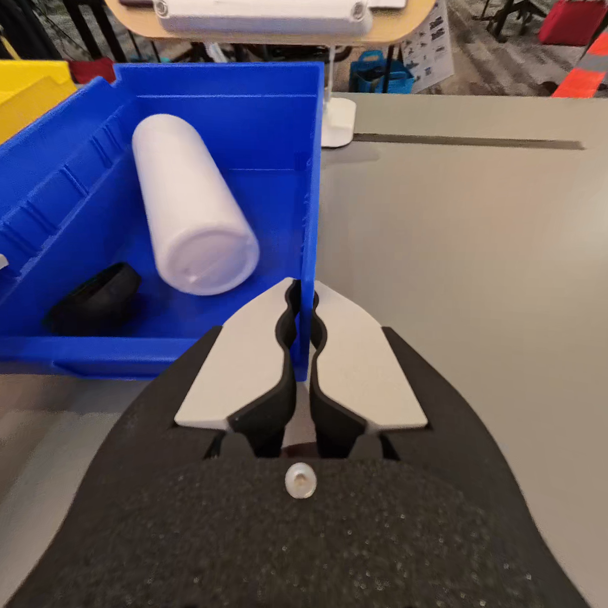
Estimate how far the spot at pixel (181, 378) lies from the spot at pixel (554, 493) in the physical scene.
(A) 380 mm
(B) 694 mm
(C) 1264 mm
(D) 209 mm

D

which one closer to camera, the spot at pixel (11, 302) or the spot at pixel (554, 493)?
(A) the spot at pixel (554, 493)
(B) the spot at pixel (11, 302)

A

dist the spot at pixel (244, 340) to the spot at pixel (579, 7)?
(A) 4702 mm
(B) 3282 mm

A

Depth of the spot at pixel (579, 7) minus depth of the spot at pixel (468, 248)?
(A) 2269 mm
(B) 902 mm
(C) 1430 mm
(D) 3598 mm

A

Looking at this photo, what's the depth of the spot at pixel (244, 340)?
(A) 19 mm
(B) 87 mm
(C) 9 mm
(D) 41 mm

B

